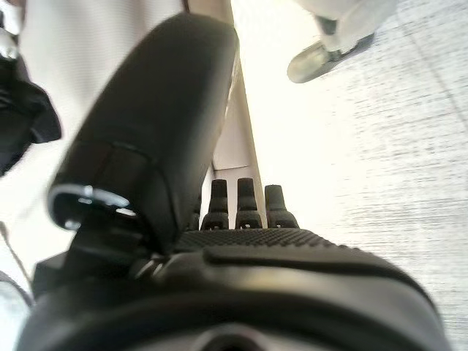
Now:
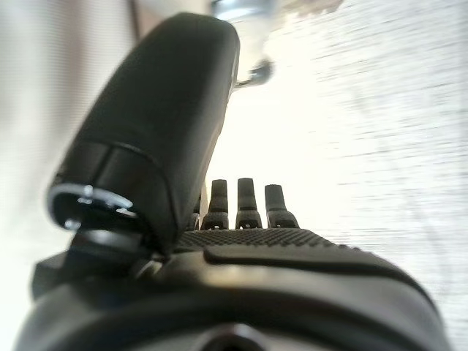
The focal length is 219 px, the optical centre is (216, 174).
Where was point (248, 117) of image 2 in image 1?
[293, 92]
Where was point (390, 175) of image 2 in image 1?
[453, 137]
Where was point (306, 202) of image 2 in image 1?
[359, 175]
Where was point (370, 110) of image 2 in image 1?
[426, 69]
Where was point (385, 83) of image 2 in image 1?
[441, 39]
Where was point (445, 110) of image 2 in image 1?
out of view
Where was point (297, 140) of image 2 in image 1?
[347, 110]
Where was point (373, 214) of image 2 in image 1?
[436, 181]
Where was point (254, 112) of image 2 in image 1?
[298, 86]
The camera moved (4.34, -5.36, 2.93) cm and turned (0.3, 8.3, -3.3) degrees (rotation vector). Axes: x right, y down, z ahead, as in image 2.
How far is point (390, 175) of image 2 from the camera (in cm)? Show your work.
Same point in image 1: (453, 137)
Lens distortion: small
Without the rotation = (453, 137) rotated by (-0.3, -8.3, 3.3) degrees = (394, 154)
Disparity in y = 154 - 175 = -21 px
Pixels from centre = 154 - 174 = -20 px
Depth = (focal length · move down - pixels from centre · move ahead) / disparity = (219 · (-5.36) - (-20) · 2.93) / (-21) = (-1173.84 - (-58.6)) / (-21) = -1115.24 / (-21) = 53.1 cm
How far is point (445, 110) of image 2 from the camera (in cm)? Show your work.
Same point in image 1: out of view, so can't triangulate
Depth ≈ 45.8 cm
